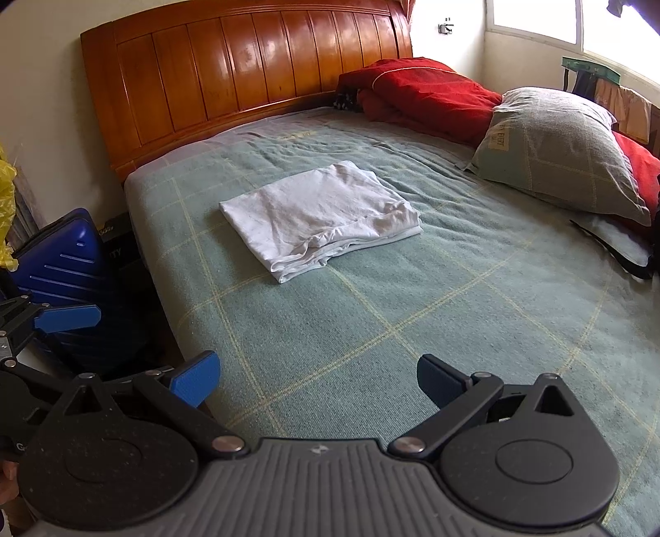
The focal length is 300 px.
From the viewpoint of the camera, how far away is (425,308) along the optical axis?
12.91 inches

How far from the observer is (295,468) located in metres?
0.052

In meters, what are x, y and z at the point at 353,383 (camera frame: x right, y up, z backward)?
(0.031, -0.090, -0.269)

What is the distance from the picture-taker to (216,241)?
0.448 m

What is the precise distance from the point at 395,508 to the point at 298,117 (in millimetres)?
1187

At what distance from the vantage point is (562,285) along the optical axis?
0.334m

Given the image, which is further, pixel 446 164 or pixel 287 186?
pixel 446 164

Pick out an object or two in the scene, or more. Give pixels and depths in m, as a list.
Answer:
- white cotton garment [320, 215]: 0.446 m
- green checked bedspread [413, 331]: 0.306 m

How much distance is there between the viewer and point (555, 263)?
0.368 m

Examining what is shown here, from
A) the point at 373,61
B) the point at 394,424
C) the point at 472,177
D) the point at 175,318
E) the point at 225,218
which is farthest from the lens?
the point at 373,61

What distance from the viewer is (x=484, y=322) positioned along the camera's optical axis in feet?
1.004

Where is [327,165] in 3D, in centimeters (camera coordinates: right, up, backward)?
(1.7, 25.2, -62.5)

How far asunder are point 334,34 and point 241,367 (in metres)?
1.352

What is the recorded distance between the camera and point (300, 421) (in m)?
0.247

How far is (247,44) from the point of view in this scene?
842 millimetres

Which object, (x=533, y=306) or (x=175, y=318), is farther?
(x=175, y=318)

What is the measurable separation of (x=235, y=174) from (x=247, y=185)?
8.6 centimetres

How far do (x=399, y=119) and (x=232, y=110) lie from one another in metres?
0.589
